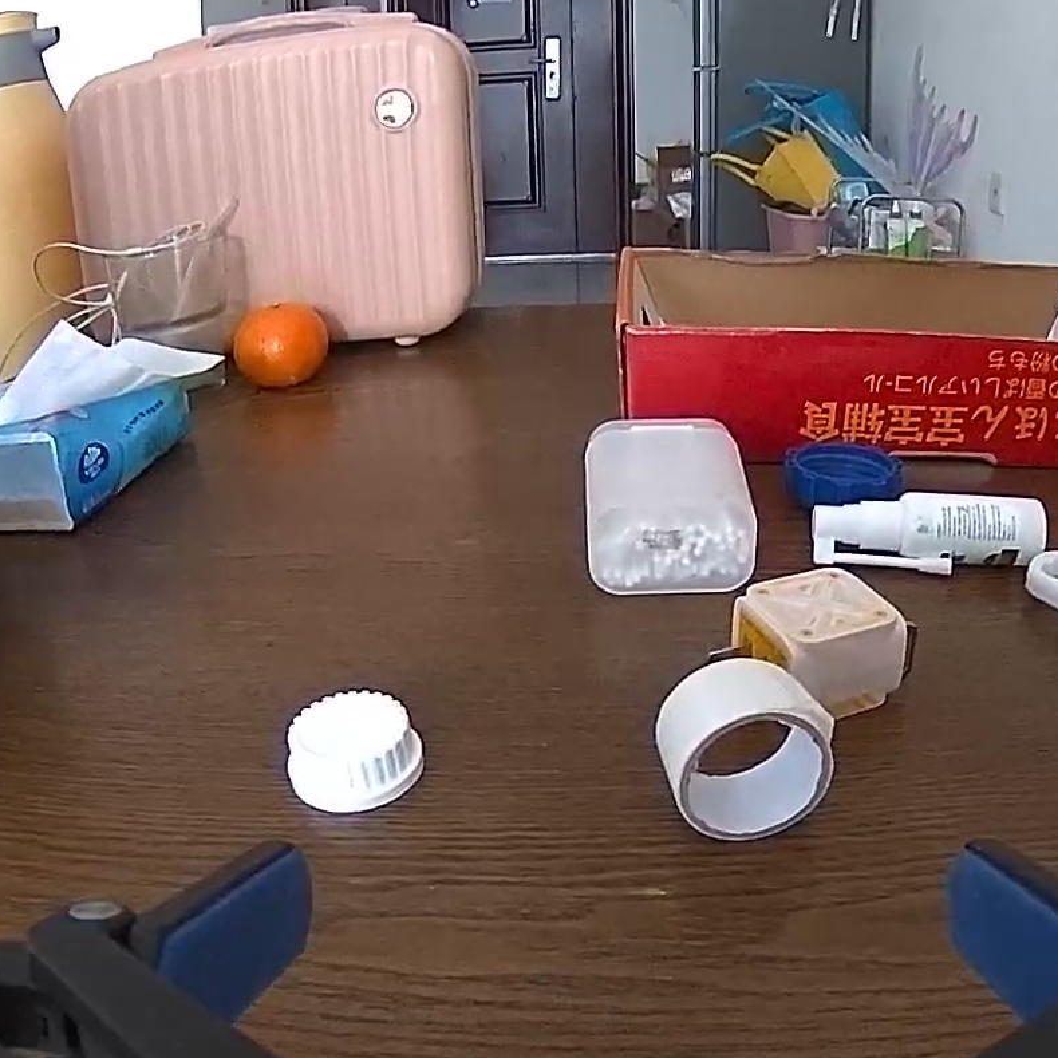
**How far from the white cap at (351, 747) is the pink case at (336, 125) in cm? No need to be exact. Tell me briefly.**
Close to 51 cm.

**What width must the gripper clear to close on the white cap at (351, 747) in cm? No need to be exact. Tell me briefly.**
Looks like 4 cm.

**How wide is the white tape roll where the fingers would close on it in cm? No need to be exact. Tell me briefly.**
Just about 5 cm.

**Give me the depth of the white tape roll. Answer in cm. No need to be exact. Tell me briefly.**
It's about 27 cm away.

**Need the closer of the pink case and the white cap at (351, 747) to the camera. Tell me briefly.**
Pretty sure it's the white cap.

